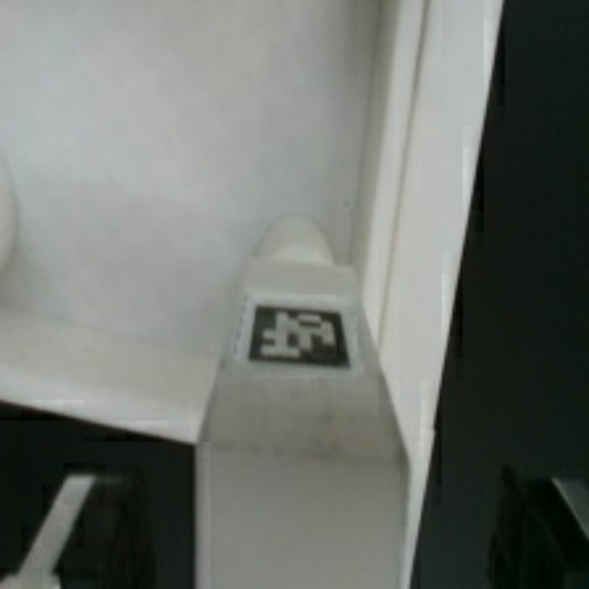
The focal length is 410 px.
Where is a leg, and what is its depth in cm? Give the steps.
Position in the image: (295, 395)
Edge pixels: (209, 403), (390, 403)
Size in the image = 390 - 209 = 181 px
Physical size ≈ 3.1 cm
Depth = focal length × physical size / size in the image = 410 × 3.1 / 181 = 7.0 cm
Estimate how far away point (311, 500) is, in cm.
6.4
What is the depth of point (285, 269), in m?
0.116
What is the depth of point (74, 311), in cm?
15.0
